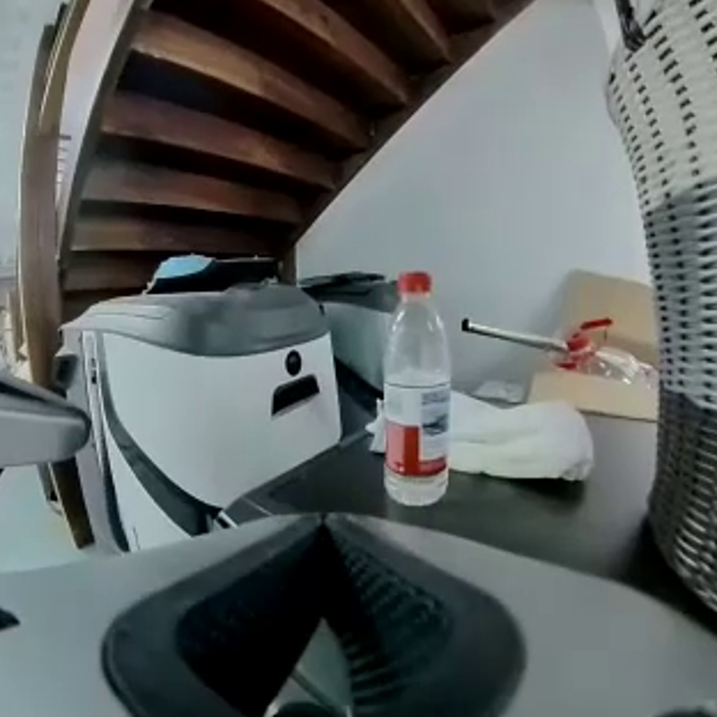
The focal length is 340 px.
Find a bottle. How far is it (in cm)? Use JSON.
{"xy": [419, 371], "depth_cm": 30.3}
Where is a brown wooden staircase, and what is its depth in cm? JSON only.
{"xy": [286, 67], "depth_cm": 108.6}
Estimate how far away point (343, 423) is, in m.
1.106
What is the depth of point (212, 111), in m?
1.108
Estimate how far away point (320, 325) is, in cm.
83.0
